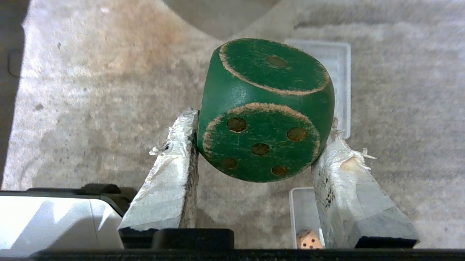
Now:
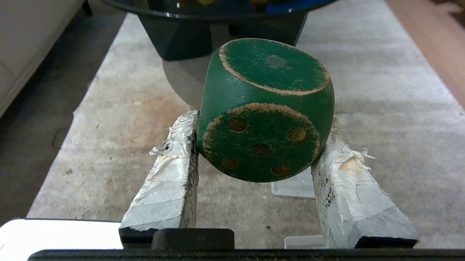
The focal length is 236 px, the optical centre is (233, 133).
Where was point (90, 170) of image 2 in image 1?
[63, 104]
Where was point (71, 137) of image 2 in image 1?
[30, 61]
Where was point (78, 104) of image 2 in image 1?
[25, 11]
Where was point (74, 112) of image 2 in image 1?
[23, 25]
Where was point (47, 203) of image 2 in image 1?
[24, 143]
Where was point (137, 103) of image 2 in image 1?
[105, 10]
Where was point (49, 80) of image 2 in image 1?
out of view
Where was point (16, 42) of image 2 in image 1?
out of view
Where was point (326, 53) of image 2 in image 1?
out of view
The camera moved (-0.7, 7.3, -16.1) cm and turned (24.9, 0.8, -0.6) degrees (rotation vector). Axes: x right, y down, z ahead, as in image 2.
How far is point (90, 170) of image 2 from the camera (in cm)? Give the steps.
Same point in image 1: (63, 104)
Lens distortion: small
Without the rotation = (63, 104) rotated by (-24.9, -0.8, 0.6) degrees = (50, 207)
Parallax in x = 50 - 90 = -40 px
Pixels from centre = 50 - 233 = -183 px
Depth = (focal length * move right - pixels from centre * move ahead) / parallax = (236 * (-0.7) - (-183) * (-16.1)) / (-40) = (-165.2 - 2946.3) / (-40) = -3111.5 / (-40) = 77.8 cm
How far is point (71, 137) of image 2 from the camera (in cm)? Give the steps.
Same point in image 1: (30, 61)
Lens distortion: small
Without the rotation = (30, 61) rotated by (-24.9, -0.8, 0.6) degrees = (32, 164)
Parallax in x = 32 - 71 = -39 px
Pixels from centre = 32 - 233 = -201 px
Depth = (focal length * move right - pixels from centre * move ahead) / parallax = (236 * (-0.7) - (-201) * (-16.1)) / (-39) = (-165.2 - 3236.1) / (-39) = -3401.3 / (-39) = 87.2 cm
